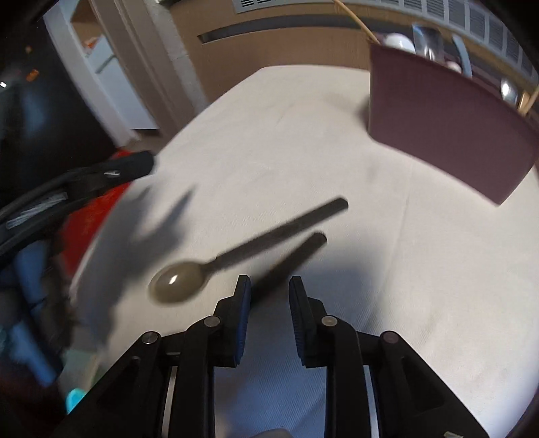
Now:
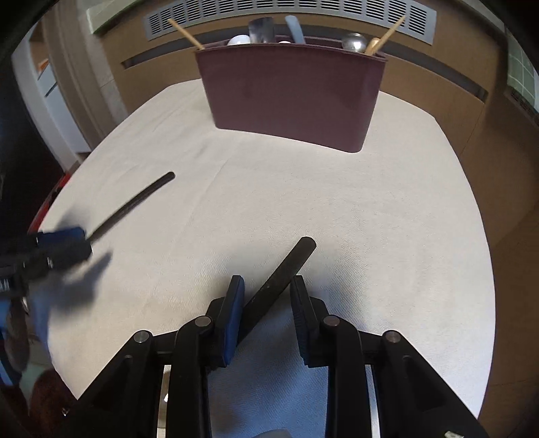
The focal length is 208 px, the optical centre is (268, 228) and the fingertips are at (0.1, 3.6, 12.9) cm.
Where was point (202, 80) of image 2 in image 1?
[374, 82]
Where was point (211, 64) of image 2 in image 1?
[391, 65]
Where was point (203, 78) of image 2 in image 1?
[375, 80]
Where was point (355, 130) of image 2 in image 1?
[505, 187]
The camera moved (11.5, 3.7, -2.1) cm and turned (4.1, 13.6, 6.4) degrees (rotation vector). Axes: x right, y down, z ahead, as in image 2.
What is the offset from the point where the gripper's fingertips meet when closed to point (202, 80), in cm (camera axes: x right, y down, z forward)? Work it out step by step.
Same point in image 1: (374, 82)
Lens distortion: too large to triangulate
Estimated depth ~ 17.5 cm
Right of the camera ~ -7.1 cm
Down from the camera ~ -16.1 cm
From the fingertips = (right, down, depth) - fingertips = (-7.1, -16.1, 17.5) - (0.1, 3.6, 12.9) = (-7.2, -19.7, 4.6) cm
Is that point where the fingertips would close? no
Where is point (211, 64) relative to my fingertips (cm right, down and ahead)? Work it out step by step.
Same point in image 1: (391, 65)
Lens distortion: too large to triangulate
Estimated depth ~ 15.3 cm
Right of the camera ~ -5.7 cm
Down from the camera ~ -16.4 cm
From the fingertips = (right, down, depth) - fingertips = (-5.7, -16.4, 15.3) - (0.1, 3.6, 12.9) = (-5.8, -20.0, 2.4) cm
Is that point where the fingertips would close? no
